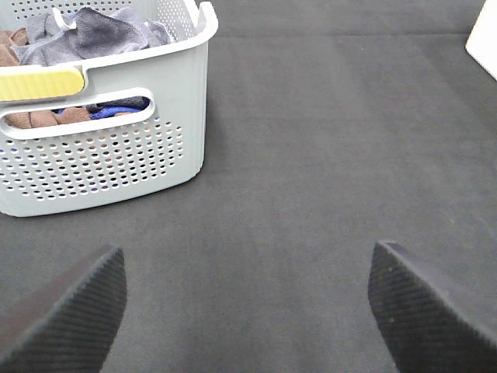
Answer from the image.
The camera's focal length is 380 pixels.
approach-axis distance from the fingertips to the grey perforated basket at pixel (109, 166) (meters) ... 0.26
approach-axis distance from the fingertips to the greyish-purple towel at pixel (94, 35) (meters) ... 0.40
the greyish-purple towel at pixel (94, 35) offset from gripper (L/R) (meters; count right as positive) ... -0.18
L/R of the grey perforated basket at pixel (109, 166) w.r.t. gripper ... left
